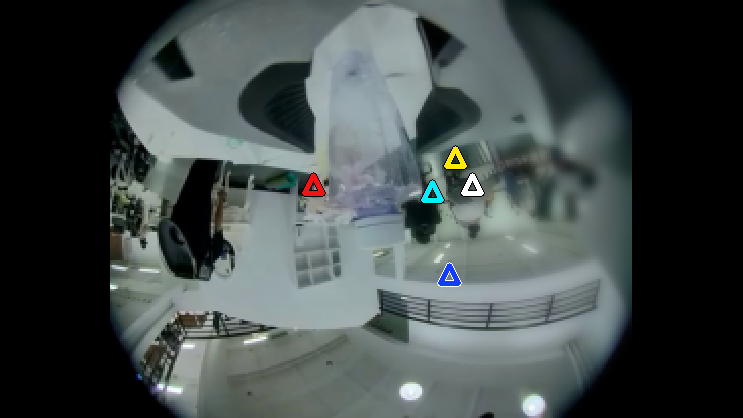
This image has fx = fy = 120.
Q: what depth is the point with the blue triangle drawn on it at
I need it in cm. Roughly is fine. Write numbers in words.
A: Two hundred eighty-eight centimetres.
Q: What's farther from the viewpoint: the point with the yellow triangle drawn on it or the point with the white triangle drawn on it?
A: The point with the yellow triangle drawn on it.
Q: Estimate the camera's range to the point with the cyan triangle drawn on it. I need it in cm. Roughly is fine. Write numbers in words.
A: One hundred eighty-eight centimetres.
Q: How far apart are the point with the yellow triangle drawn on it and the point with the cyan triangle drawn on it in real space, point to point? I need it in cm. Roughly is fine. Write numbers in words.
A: Seventy-one centimetres.
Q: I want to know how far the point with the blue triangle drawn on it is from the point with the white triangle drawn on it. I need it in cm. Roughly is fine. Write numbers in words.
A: Two hundred sixty-nine centimetres.
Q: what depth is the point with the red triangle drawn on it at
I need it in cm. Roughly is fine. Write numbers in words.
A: Two hundred twenty-three centimetres.
